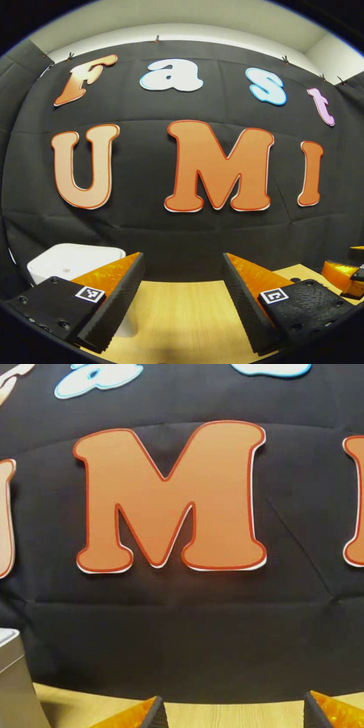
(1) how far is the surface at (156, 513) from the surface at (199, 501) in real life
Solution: The 3D distance between the surface at (199, 501) and the surface at (156, 513) comes to 7.9 centimeters.
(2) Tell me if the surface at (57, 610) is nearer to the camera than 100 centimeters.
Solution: Yes.
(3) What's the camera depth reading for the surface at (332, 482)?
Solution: The surface at (332, 482) is at a depth of 44.2 centimeters.
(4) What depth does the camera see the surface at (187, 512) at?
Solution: The distance from the camera to the surface at (187, 512) is 47.2 centimeters.
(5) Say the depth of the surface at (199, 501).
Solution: The depth of the surface at (199, 501) is 46.7 centimeters.
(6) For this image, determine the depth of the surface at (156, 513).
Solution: The z-distance from the camera to the surface at (156, 513) is 47.9 centimeters.
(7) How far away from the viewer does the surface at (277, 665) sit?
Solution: The distance from the camera to the surface at (277, 665) is 49.7 centimeters.
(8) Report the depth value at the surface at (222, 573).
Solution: Along the camera's viewing axis, the surface at (222, 573) is 48.3 centimeters out.
